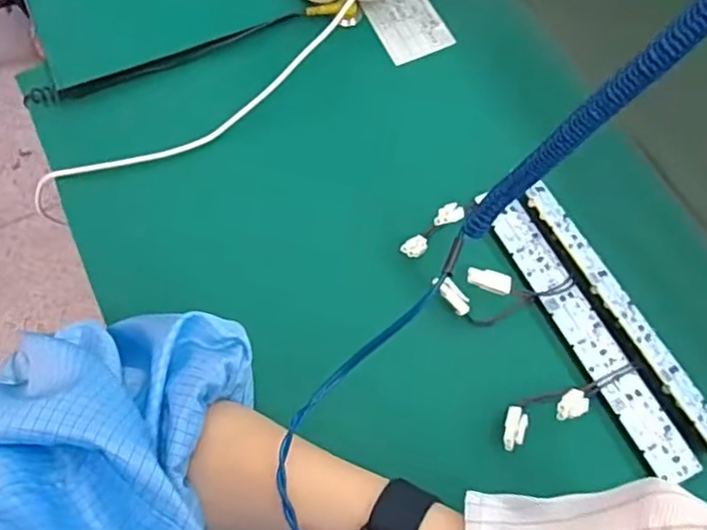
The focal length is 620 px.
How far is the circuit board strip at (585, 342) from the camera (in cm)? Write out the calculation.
Opposite edges: (500, 214), (685, 481)
True span ≈ 19.1 cm
Span in pixels = √((685 − 500)² + (481 − 214)²) = 325 px
Distance = focal length × true span / span in pixels = 620 × 19.1 / 325 = 36.4 cm
